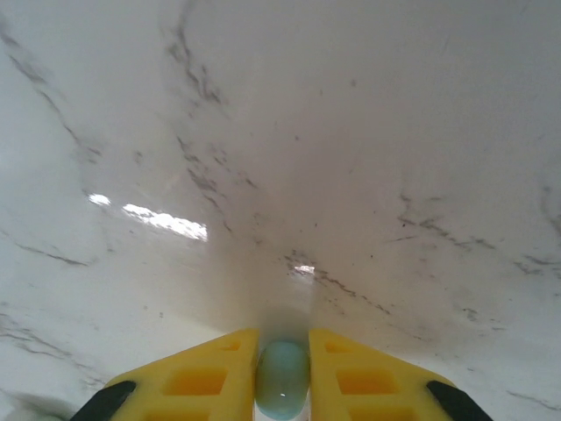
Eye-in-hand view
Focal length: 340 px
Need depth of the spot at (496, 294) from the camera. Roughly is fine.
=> 80 mm.
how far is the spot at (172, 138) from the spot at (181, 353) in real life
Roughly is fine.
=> 47 mm.
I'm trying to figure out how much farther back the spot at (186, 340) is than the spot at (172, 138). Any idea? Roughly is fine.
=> 27 mm.
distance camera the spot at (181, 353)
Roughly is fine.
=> 75 mm.
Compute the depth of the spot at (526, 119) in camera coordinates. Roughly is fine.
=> 62 mm.
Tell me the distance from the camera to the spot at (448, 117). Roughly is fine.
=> 64 mm.
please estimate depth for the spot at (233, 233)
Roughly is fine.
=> 81 mm.
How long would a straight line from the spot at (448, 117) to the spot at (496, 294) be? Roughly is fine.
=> 45 mm.
